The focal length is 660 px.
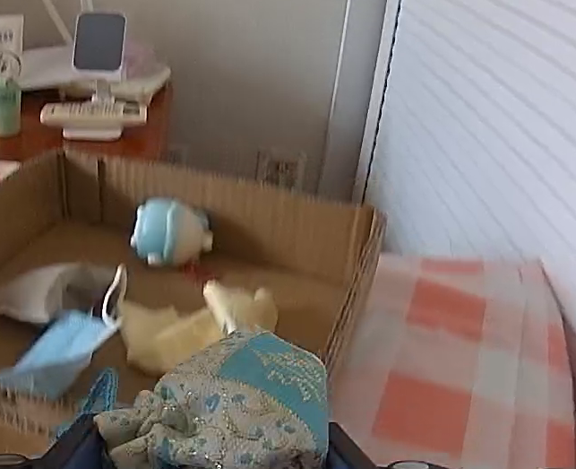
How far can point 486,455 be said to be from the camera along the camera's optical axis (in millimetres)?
361

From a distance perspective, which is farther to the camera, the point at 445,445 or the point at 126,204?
the point at 126,204

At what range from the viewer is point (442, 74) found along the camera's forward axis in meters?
0.806

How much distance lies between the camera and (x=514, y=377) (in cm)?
42.4

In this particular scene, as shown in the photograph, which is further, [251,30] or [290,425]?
[251,30]

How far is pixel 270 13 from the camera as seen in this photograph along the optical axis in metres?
1.034

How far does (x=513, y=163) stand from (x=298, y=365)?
0.532m

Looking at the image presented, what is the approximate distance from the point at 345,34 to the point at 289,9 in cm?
9.8

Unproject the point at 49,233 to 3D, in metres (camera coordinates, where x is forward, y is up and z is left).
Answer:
(0.489, 0.002, 0.181)

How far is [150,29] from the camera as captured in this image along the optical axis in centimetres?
102.1

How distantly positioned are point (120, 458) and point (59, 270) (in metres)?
0.282

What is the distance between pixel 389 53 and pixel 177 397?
946mm

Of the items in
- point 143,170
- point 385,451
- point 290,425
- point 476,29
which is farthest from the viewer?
point 476,29

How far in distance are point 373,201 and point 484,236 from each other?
401mm

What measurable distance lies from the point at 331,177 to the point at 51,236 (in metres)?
0.744

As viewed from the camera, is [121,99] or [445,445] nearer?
[445,445]

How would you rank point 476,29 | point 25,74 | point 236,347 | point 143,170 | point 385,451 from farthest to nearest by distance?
point 25,74 > point 476,29 > point 143,170 > point 385,451 > point 236,347

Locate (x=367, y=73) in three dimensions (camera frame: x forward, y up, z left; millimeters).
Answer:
(1075, 264, -134)

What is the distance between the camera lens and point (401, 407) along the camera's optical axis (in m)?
0.390

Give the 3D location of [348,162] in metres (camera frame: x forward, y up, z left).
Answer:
(1.157, 0.124, -0.106)

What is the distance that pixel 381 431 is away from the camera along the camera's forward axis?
0.371 m

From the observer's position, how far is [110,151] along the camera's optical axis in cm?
78.5

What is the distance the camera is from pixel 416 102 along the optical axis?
0.894 meters
